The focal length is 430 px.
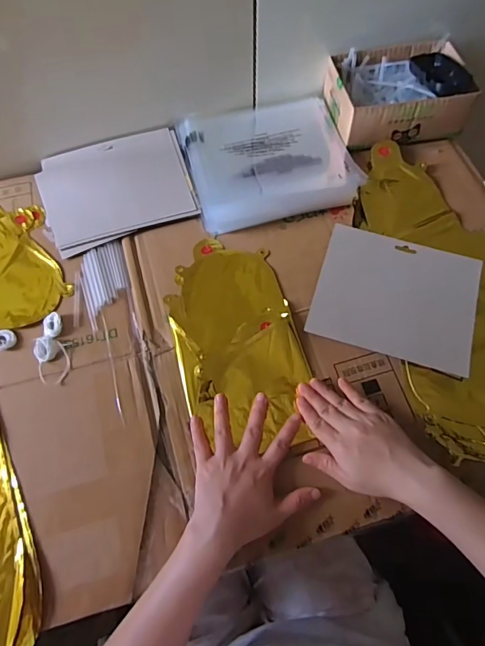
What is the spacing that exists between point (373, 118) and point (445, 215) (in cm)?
16.6

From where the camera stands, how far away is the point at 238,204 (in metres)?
0.60

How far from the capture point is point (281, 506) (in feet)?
1.44

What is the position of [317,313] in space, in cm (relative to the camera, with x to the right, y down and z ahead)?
(9.2, -1.2, 53.7)

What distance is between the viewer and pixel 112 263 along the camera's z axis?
57.8 cm

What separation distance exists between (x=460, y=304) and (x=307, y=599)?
0.42 m

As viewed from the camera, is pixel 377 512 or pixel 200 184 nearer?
pixel 377 512

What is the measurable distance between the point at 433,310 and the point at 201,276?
0.30 metres

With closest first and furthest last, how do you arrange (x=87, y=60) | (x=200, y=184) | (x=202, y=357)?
(x=202, y=357) < (x=200, y=184) < (x=87, y=60)

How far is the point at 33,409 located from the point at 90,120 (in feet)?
2.05

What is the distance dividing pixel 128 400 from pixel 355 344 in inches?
10.87

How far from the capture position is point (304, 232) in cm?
59.1

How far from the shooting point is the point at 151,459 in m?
0.48

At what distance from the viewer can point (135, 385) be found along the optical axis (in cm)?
51.1

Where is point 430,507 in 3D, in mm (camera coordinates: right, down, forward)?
(182, 179, 421)

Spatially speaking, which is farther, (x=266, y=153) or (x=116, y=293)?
(x=266, y=153)

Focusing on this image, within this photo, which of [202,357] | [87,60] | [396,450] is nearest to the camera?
[396,450]

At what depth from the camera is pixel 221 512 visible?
0.42m

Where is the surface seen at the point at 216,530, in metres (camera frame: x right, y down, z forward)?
(-0.024, 0.193, 0.402)

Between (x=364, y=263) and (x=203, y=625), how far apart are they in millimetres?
494

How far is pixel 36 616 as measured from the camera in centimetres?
42.3

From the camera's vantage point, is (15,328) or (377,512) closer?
(377,512)

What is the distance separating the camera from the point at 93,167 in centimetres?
65.0
